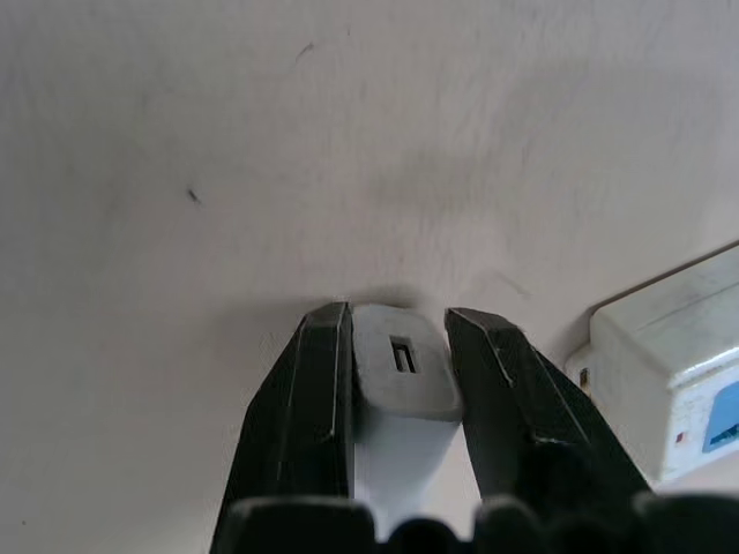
Q1. Compute the depth of the white charger at (398, 382) in camera coordinates. A rough figure will do. Tell me briefly.
A1. 89 mm.

Q2. The point at (487, 339) — depth? A rough figure will do. Answer in a sentence.
A2. I'd say 79 mm.

Q3. How far off is the point at (157, 353) from whoever took this picture? A rough figure will do. Tell me briefly.
A3. Somewhere near 106 mm.

Q4. What's the distance to the point at (358, 426) from the camera position? A rough figure will do. Tell me briefly.
A4. Roughly 86 mm from the viewpoint.

Q5. depth of the point at (208, 320)
A rough figure will do. Tell me briefly.
A5. About 105 mm from the camera.

